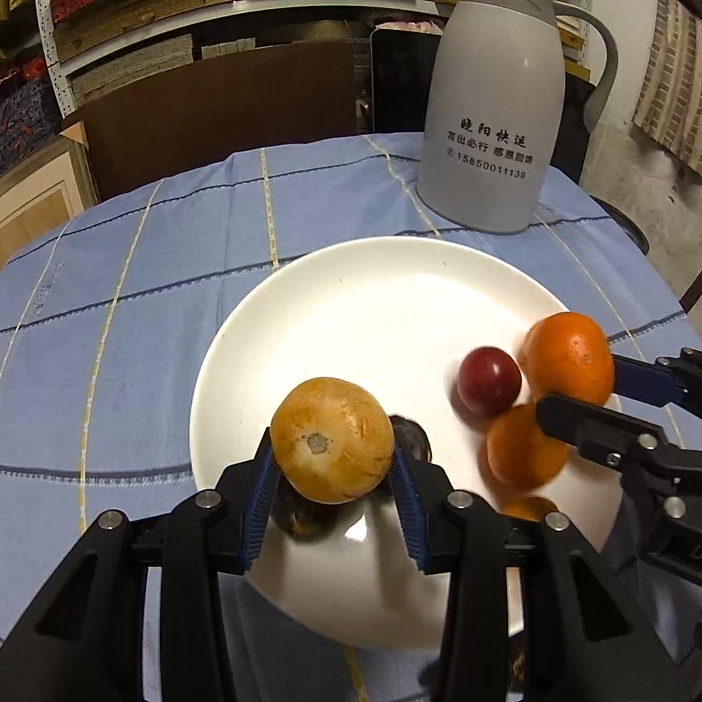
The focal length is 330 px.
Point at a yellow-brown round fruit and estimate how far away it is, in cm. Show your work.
Pixel: (331, 438)
Opposite edges: (292, 390), (372, 491)
Size in pixels = √((372 - 292)² + (491 - 390)²) = 129 px
Actual size ≈ 4.2 cm
Distance from the camera = focal length × actual size / size in pixels = 330 × 4.2 / 129 = 10.7 cm
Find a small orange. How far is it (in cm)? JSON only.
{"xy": [524, 452], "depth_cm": 13.4}
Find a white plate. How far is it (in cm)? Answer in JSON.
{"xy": [363, 280], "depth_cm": 23.3}
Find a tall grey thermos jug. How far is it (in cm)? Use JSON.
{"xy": [491, 120], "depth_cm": 20.5}
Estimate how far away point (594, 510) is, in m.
0.13
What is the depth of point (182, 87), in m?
0.63
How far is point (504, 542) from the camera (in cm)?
5.8
